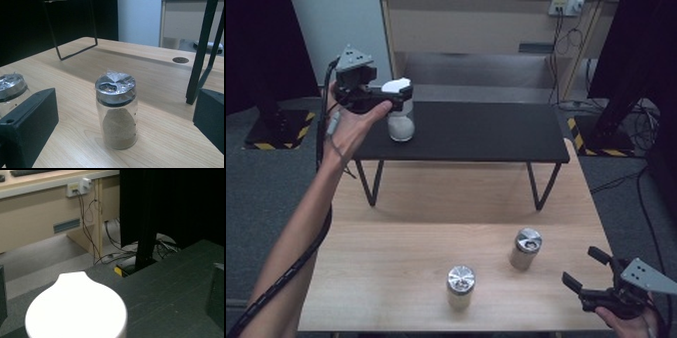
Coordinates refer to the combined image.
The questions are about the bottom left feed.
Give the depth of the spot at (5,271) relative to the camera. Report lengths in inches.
72 inches
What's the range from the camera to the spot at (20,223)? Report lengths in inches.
56 inches
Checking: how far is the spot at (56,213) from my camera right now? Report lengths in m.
1.55 metres
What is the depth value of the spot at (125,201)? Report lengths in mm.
1544 millimetres
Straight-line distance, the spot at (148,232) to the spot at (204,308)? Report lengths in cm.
98 centimetres
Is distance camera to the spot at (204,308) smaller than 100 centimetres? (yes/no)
Yes
